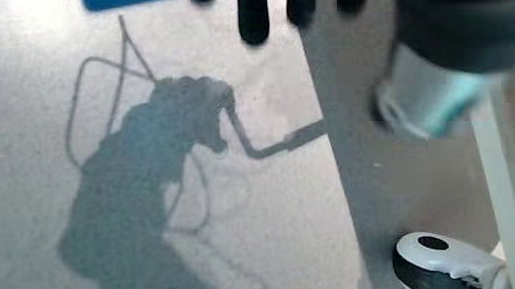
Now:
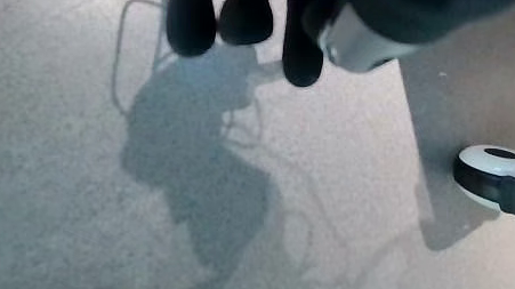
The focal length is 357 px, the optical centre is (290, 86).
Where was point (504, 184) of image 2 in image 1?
[434, 279]
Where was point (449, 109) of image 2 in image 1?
[384, 198]
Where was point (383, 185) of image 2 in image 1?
[326, 285]
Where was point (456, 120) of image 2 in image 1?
[391, 209]
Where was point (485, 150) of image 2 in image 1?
[419, 239]
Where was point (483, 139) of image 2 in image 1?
[418, 226]
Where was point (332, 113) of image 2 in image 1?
[272, 218]
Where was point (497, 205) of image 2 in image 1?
out of view
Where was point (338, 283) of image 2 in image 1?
out of view
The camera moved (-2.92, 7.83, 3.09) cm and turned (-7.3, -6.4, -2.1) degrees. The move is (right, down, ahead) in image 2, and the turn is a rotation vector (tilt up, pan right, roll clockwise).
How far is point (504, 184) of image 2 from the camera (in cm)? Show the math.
In image 1: (434, 279)
Lens distortion: small
Without the rotation = (434, 279) rotated by (7.3, 6.4, 2.1) degrees = (466, 237)
Parallax in y = 237 - 184 = 53 px
Pixels from centre = 237 - 86 = 151 px
Depth = (focal length * move down - pixels from centre * move ahead) / parallax = (357 * 7.83 - 151 * 3.09) / 53 = (2795.31 - 466.59) / 53 = 2328.72 / 53 = 43.9 cm
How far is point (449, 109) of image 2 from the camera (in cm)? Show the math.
In image 1: (384, 198)
Lens distortion: small
Without the rotation = (384, 198) rotated by (7.3, 6.4, 2.1) degrees = (421, 157)
Parallax in y = 157 - 109 = 48 px
Pixels from centre = 157 - 86 = 71 px
Depth = (focal length * move down - pixels from centre * move ahead) / parallax = (357 * 7.83 - 71 * 3.09) / 48 = (2795.31 - 219.39) / 48 = 2575.92 / 48 = 53.7 cm
